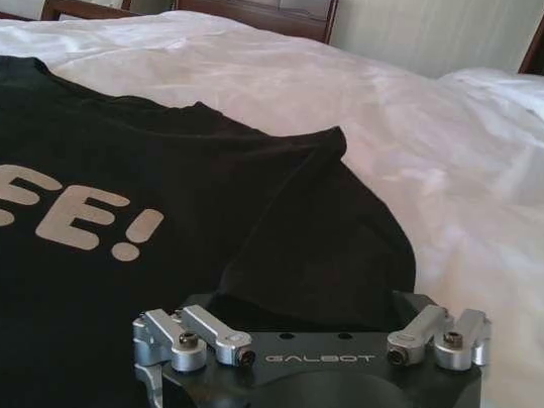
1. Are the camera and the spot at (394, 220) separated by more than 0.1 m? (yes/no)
yes
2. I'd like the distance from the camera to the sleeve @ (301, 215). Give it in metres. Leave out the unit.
0.274
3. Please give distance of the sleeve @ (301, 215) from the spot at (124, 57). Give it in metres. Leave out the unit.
0.380
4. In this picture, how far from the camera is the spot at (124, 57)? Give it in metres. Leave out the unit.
0.520
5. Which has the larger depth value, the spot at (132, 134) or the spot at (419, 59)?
spot at (419, 59)
